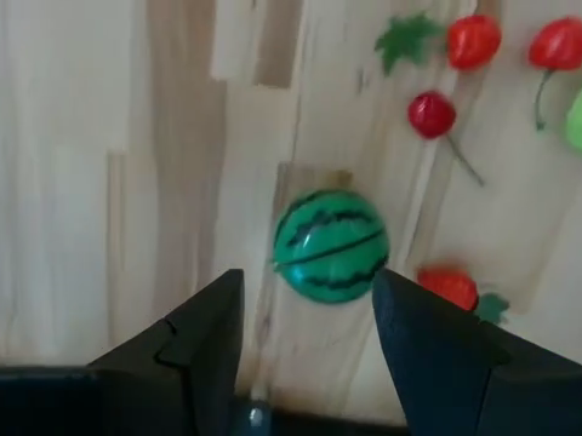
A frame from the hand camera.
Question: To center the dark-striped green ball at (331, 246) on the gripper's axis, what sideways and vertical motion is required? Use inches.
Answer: 0.6 inches right, 0.8 inches down

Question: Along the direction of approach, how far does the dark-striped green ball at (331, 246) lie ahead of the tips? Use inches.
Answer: 3.1 inches

